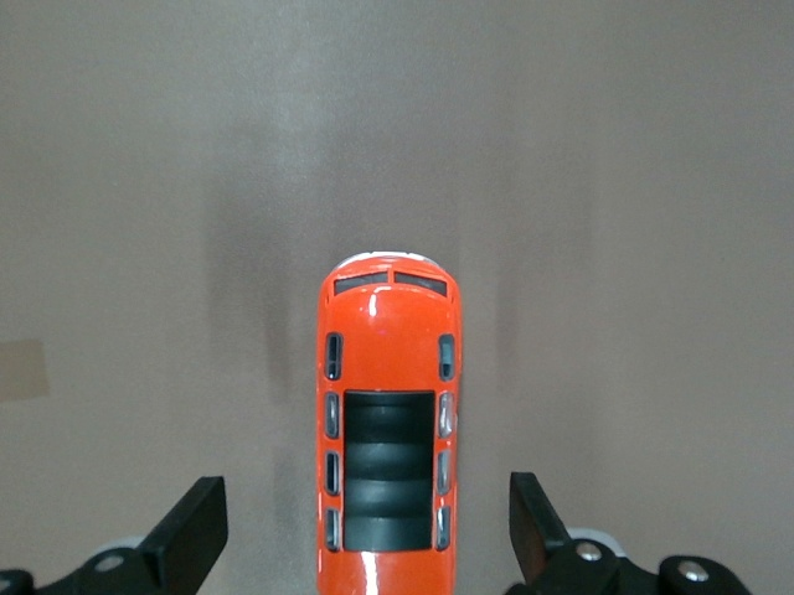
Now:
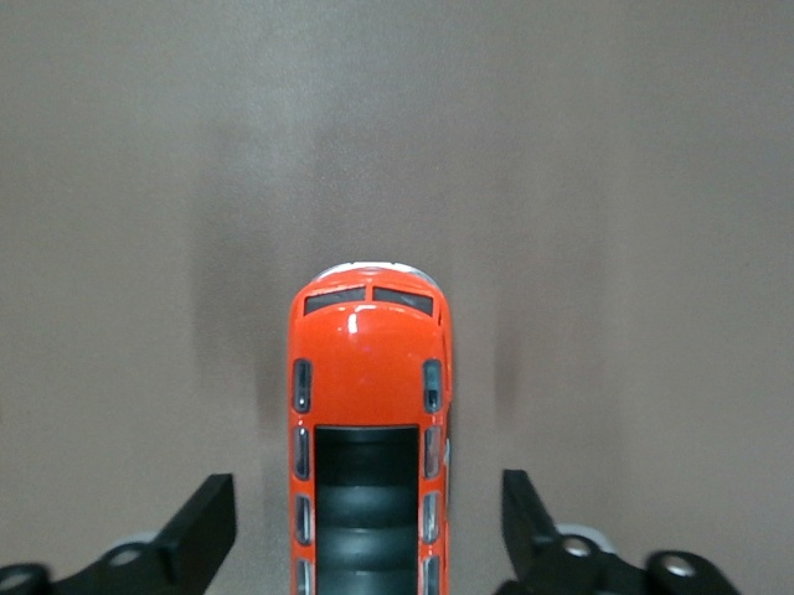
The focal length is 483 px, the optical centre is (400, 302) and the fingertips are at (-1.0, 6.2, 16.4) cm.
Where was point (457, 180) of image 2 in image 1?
[464, 179]
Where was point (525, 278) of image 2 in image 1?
[524, 268]
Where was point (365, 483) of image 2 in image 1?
[388, 440]
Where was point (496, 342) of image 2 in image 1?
[498, 326]
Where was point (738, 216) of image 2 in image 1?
[717, 215]
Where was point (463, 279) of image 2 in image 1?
[469, 269]
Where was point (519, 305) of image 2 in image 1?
[518, 293]
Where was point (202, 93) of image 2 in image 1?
[236, 97]
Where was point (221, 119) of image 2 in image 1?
[253, 121]
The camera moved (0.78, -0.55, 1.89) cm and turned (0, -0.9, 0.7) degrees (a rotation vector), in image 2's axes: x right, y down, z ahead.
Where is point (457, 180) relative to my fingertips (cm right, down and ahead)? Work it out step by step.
In image 1: (464, 179)
Lens distortion: small, but the shift is too small to rely on once the turn is undone
Depth by eye ≈ 17.2 cm
Right of the camera = (x − centre x) × depth / focal length = (457 − 400) × 17.2 / 483 = 2.0 cm
Down from the camera = (y − centre y) × depth / focal length = (180 − 302) × 17.2 / 483 = -4.3 cm
Offset = (right, down, depth) − fingertips = (2.0, -4.3, 17.2) − (-1.0, 6.2, 16.4) = (3.0, -10.5, 0.8) cm
Between the fingers? no
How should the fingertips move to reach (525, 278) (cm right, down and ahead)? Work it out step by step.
In image 1: (524, 268)
Lens distortion: small
Without the rotation = (524, 268) rotated by (0, 0.9, -0.7) degrees = (532, 266)
Shift in y = 266 − 278 = -12 px
Pixels from centre = 266 − 302 = -36 px
Depth = (focal length × move down − pixels from centre × move ahead) / shift = (483 × (-0.55) − (-36) × 1.89) / (-12) = (-265.65 − (-68.04)) / (-12) = -197.61 / (-12) = 16.5 cm
Right of the camera = (x − centre x) × depth / focal length = (525 − 400) × 16.5 / 483 = 4.3 cm
Down from the camera = (y − centre y) × depth / focal length = (278 − 302) × 16.5 / 483 = -0.8 cm
Offset = (right, down, depth) − fingertips = (4.3, -0.8, 16.5) − (-1.0, 6.2, 16.4) = (5.3, -7.0, 0.1) cm
Between the fingers? no
